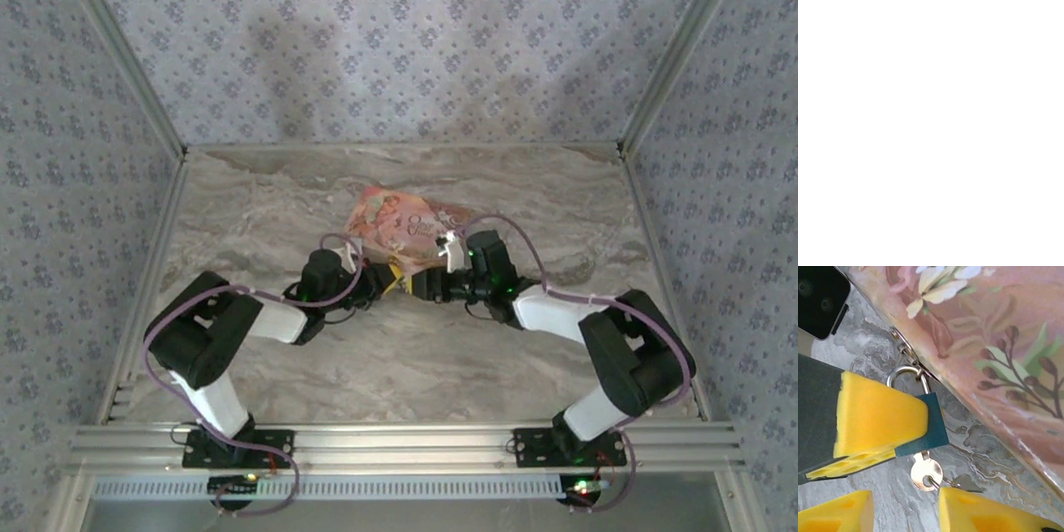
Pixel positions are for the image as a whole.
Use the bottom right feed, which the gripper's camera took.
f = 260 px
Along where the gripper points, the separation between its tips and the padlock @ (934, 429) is 2.8 centimeters.
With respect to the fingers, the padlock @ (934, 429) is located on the right.
